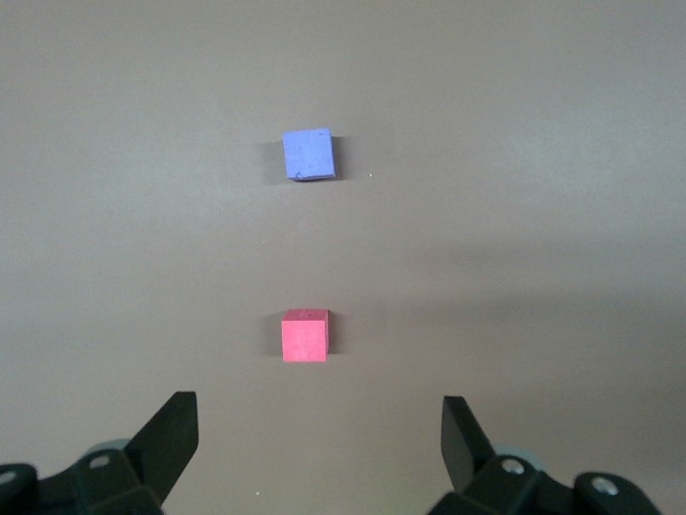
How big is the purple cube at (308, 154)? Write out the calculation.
Real size ≈ 6.2 cm
Opposite edges: (306, 130), (311, 179)
Apparent size = √((311 - 306)² + (179 - 130)²) = 49 px
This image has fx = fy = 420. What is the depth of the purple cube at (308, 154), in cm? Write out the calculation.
Depth = focal length · real size / apparent size = 420 · 6.2 / 49 = 53.1 cm
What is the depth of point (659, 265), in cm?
60.8
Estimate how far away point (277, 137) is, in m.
0.592
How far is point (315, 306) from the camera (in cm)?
62.5
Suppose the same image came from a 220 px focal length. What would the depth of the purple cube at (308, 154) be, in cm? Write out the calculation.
Depth = focal length · real size / apparent size = 220 · 6.2 / 49 = 27.8 cm
